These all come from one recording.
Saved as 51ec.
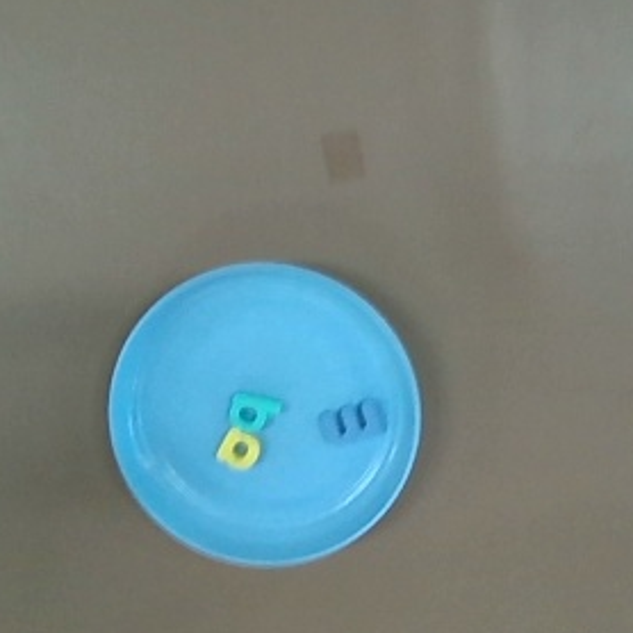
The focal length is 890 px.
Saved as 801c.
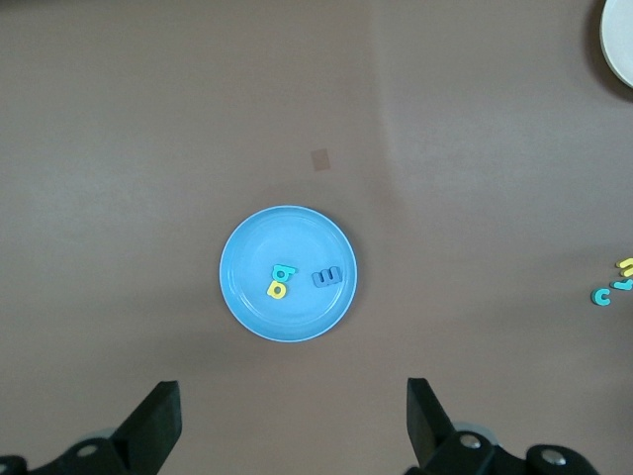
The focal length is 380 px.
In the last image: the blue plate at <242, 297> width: 199 mm
